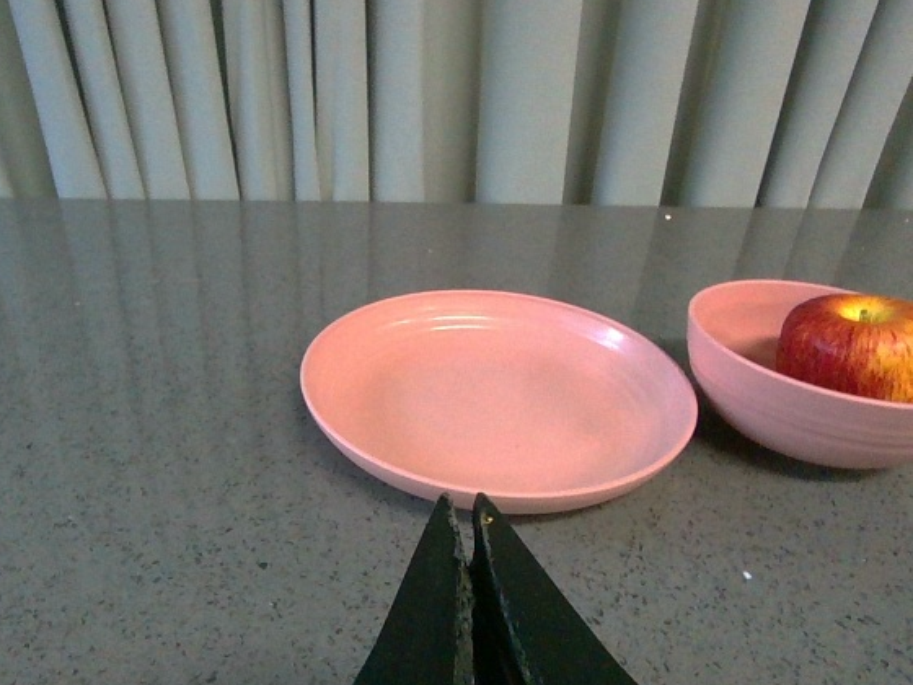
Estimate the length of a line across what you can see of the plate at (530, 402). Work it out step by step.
Real size ≈ 18.6 cm
Edges: (302, 381), (695, 421)
Apparent size = √((695 − 302)² + (421 − 381)²) = 395 px
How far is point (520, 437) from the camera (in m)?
0.323
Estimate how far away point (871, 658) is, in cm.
22.2
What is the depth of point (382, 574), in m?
0.251
